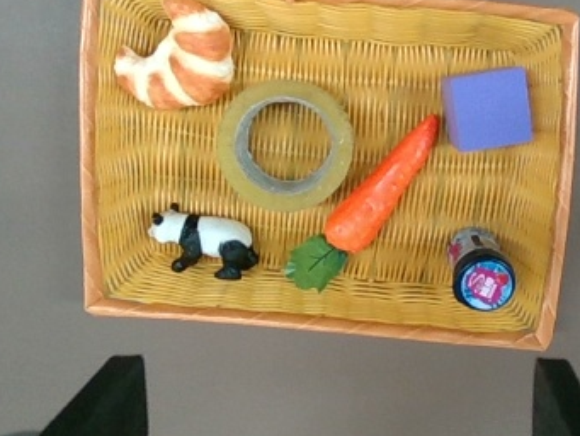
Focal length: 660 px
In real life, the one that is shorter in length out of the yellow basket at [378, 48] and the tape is the tape.
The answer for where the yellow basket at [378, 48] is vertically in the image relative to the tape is up.
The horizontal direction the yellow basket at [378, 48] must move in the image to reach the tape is left.
